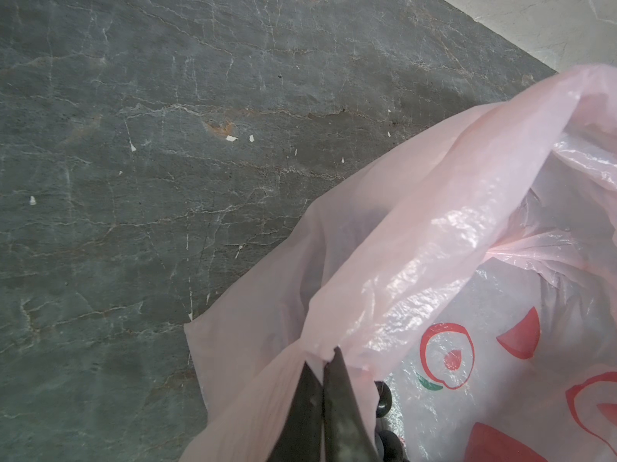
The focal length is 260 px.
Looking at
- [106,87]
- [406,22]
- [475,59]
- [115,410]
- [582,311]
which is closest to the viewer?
[115,410]

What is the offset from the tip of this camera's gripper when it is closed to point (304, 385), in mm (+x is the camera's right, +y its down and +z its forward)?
(-6, -6, -20)

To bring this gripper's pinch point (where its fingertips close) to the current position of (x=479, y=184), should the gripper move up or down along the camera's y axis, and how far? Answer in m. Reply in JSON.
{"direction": "up", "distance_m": 0.062}

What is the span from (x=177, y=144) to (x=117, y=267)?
7.8 centimetres

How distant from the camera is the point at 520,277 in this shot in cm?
23.2

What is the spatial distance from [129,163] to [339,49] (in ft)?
0.642

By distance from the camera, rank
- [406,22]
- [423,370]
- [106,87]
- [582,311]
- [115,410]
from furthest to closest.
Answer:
[406,22] > [582,311] > [423,370] > [106,87] > [115,410]

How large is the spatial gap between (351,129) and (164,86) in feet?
0.462

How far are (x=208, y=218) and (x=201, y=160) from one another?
0.125 ft

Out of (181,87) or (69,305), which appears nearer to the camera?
(69,305)

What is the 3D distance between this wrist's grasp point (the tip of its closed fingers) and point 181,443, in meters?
0.101

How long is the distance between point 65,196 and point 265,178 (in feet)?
0.361

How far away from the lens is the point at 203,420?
0.482 feet

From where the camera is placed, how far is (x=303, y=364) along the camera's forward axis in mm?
86

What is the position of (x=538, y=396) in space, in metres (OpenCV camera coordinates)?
(0.186, 0.124, 0.202)

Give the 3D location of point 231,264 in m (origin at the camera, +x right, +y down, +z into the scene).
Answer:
(-0.048, 0.019, 0.168)

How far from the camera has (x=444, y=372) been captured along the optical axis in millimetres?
195

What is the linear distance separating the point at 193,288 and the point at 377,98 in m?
0.213

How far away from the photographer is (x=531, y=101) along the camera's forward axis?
8.9 cm

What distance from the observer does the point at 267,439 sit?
8.4 centimetres

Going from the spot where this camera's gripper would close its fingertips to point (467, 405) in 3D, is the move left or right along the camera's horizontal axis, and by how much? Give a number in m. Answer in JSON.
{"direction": "right", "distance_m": 0.117}

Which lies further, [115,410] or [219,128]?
[219,128]

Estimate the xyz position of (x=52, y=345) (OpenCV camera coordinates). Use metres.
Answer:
(-0.124, 0.052, 0.137)

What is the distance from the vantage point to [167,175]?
168mm

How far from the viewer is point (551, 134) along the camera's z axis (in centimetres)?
9.0

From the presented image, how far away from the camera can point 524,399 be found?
20.2 cm

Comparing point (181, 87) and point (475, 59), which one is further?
point (475, 59)
